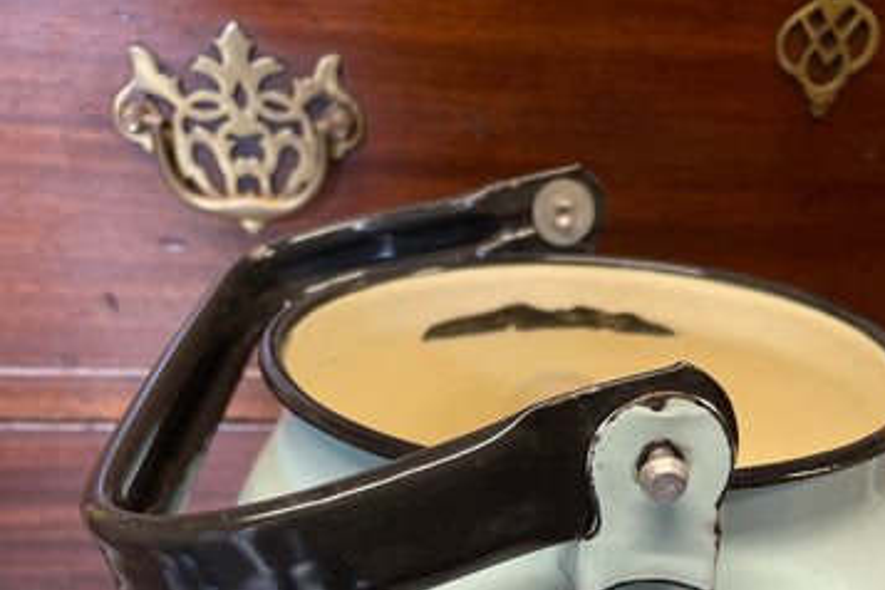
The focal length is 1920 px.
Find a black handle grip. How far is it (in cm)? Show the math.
Pixel: (348, 511)
Edges: (110, 561), (695, 373)
Span in pixels = √((695 − 110)² + (561 − 373)²) = 614 px
Real span ≈ 14.2 cm
Distance from the camera = focal length × real span ÷ span in pixels = 1920 × 14.2 ÷ 614 = 44.4 cm
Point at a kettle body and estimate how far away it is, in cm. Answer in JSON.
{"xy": [546, 586], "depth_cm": 47.2}
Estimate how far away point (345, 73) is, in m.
0.66
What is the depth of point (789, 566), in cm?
48.4
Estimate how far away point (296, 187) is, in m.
0.68
